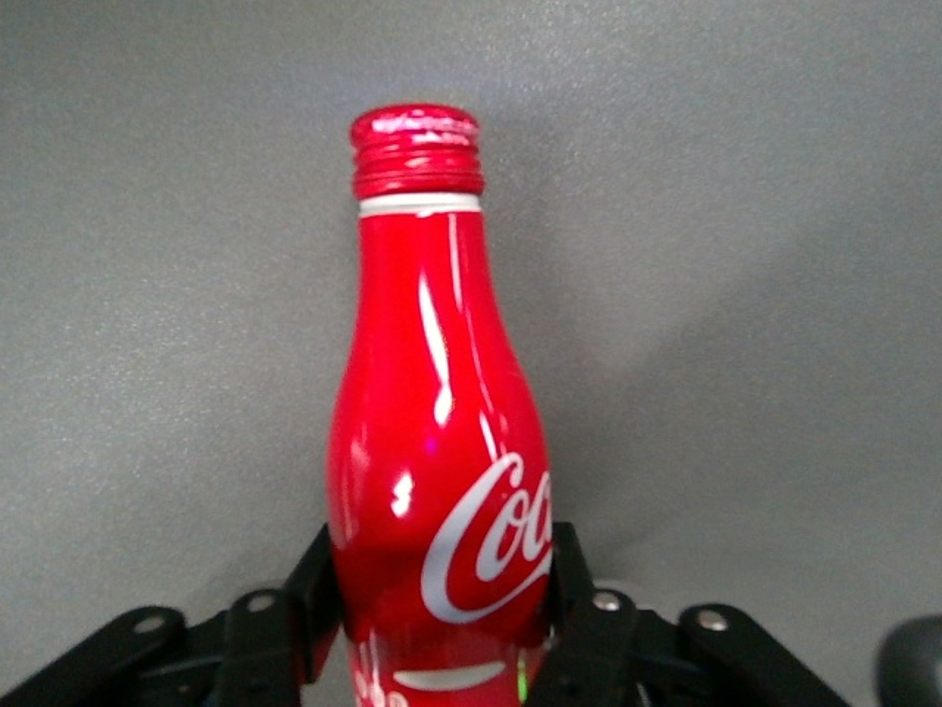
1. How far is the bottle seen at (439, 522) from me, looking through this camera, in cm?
10.8 cm
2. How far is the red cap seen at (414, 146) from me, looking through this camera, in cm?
10.9 cm
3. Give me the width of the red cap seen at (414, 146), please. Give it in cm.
1.7 cm
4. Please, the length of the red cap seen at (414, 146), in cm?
2.5 cm
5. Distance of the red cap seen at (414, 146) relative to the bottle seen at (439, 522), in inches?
2.8 in
